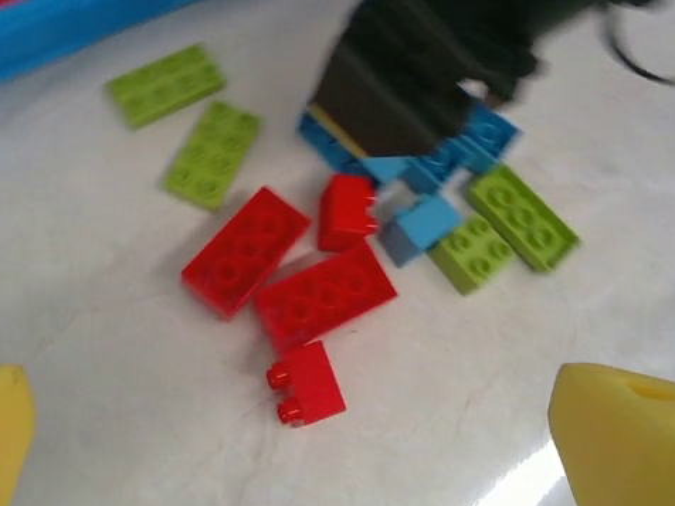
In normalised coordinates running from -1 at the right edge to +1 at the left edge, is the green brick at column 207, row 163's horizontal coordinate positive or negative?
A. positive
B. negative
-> A
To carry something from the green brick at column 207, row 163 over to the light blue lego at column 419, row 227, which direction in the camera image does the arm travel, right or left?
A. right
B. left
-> A
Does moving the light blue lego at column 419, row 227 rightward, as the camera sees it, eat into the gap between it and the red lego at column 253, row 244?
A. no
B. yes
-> A
